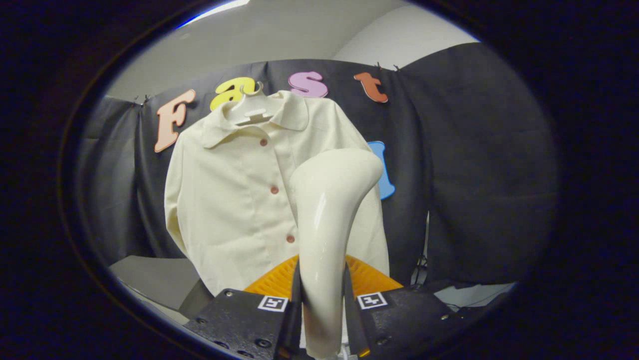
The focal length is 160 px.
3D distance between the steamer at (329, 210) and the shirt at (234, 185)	19.1 centimetres
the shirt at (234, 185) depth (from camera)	23.5 centimetres
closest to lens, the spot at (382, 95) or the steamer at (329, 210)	the steamer at (329, 210)
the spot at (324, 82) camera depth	62.0 centimetres
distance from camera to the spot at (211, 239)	20.6 centimetres
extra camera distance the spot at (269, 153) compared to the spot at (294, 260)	13.0 centimetres
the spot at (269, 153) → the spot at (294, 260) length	19.6 centimetres
